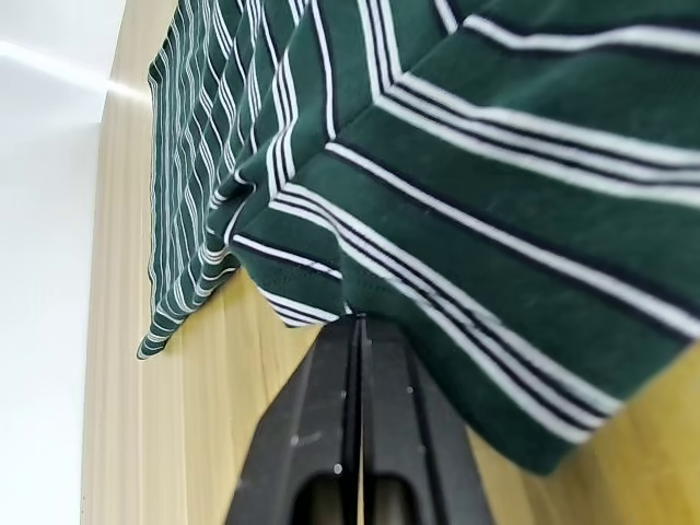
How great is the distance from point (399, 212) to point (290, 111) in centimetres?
7.0

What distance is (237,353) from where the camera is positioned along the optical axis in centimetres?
20.0

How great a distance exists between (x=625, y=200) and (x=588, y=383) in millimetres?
36

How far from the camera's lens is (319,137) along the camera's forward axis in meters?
0.107

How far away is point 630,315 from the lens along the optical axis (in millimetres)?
62

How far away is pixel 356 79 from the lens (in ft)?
0.329

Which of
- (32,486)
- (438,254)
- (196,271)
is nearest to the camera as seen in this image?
(438,254)

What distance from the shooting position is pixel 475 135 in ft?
0.256

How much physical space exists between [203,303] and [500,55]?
232 millimetres

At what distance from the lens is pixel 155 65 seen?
0.384m

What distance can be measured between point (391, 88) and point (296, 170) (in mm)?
39

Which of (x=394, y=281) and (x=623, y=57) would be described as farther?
(x=394, y=281)

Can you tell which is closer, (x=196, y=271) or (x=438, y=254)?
(x=438, y=254)

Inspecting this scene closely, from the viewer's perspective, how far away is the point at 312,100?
0.366 ft

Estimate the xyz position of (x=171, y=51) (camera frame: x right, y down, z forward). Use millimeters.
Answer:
(-189, -238, 338)

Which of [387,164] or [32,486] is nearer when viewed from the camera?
[387,164]

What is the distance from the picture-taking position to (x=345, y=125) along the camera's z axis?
0.332 feet

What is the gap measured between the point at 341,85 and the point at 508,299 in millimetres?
81

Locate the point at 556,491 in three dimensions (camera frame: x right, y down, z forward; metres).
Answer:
(0.047, 0.048, 0.077)

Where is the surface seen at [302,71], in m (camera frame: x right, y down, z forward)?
(-0.019, -0.075, 0.116)

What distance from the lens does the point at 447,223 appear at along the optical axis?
83 mm

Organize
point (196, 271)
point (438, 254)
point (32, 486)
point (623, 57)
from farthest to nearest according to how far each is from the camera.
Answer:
point (32, 486) > point (196, 271) > point (438, 254) > point (623, 57)

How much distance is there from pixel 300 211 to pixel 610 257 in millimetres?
85
